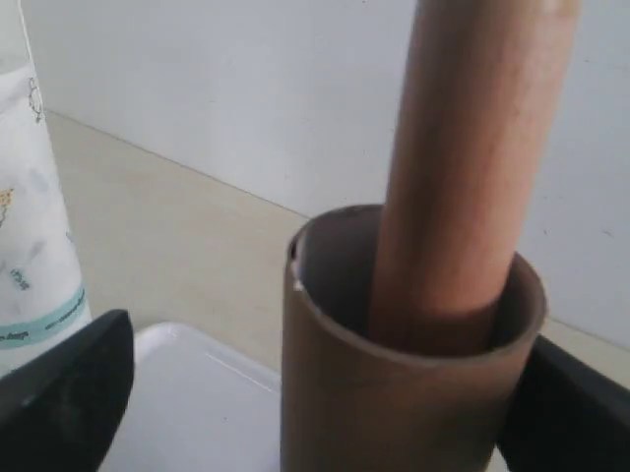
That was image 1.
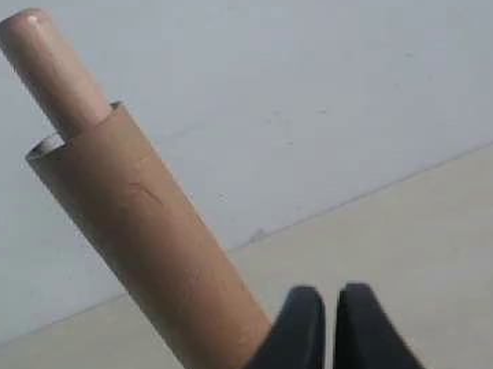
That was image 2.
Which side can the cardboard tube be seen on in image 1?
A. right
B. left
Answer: A
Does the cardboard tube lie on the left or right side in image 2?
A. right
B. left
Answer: B
